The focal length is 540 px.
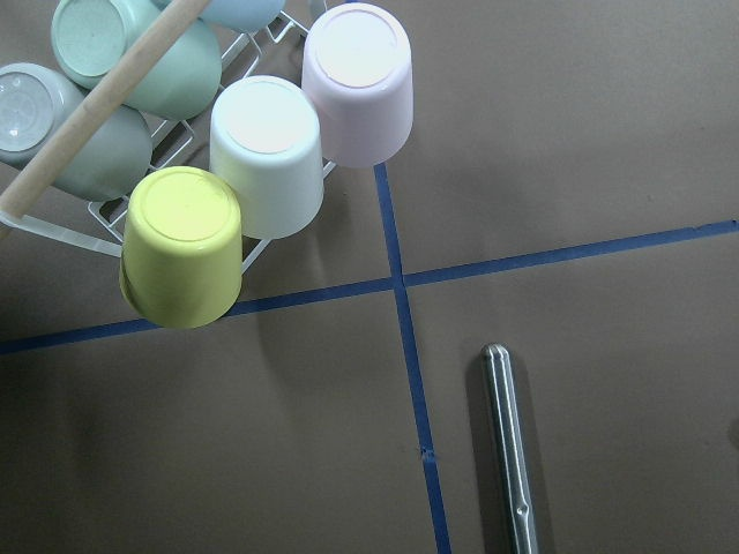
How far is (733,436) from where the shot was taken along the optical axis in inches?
15.66

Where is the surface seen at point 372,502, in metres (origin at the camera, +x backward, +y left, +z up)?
(-0.407, -0.002, -0.169)

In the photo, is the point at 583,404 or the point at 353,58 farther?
the point at 583,404

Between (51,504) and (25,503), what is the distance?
2.1 centimetres

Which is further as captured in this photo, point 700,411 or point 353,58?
point 700,411

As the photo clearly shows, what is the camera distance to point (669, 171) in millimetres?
422

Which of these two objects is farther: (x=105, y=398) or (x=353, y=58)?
(x=105, y=398)

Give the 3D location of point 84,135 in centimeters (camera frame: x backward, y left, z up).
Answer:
(-27.4, 14.6, 7.4)

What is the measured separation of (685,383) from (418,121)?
28.9cm

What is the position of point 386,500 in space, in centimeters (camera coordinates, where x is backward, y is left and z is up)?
(-40.7, -1.2, -16.7)

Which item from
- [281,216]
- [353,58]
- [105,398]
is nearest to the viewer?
[353,58]

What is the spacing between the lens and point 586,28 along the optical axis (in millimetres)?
439

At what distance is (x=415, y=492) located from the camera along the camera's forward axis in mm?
406

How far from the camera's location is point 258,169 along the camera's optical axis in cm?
28.5

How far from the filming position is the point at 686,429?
0.40 m

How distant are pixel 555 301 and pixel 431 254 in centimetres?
10.3

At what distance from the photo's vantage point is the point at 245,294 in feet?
1.41

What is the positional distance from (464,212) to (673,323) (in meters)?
0.18

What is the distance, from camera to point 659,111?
16.84 inches

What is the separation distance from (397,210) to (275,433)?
0.20 m

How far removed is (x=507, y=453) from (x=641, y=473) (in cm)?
10.5

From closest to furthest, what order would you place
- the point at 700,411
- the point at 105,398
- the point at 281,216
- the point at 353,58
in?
the point at 353,58 < the point at 281,216 < the point at 700,411 < the point at 105,398

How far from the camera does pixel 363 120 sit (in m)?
0.30
